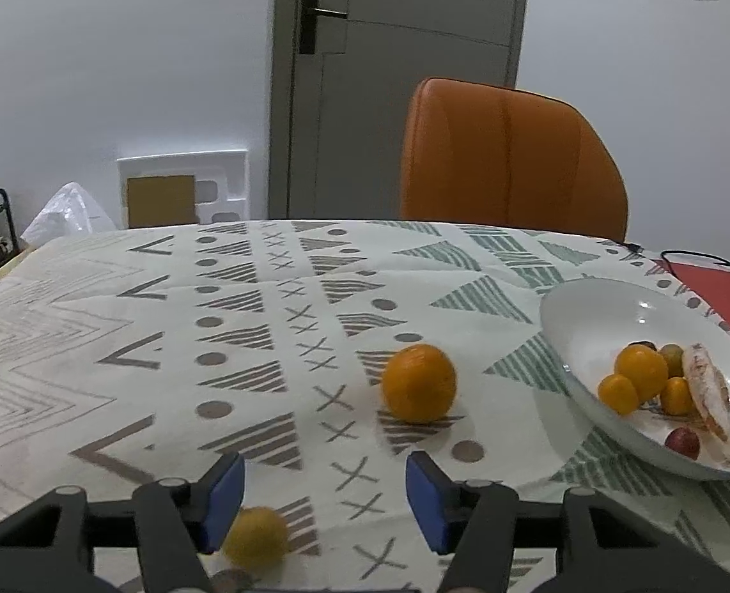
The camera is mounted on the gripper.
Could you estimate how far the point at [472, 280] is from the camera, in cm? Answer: 39 cm
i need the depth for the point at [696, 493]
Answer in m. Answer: 0.21 m
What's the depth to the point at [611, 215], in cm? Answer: 79 cm
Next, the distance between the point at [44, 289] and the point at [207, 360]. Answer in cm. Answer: 19 cm
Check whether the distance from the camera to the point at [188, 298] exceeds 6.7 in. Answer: yep
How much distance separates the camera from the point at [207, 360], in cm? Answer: 27 cm
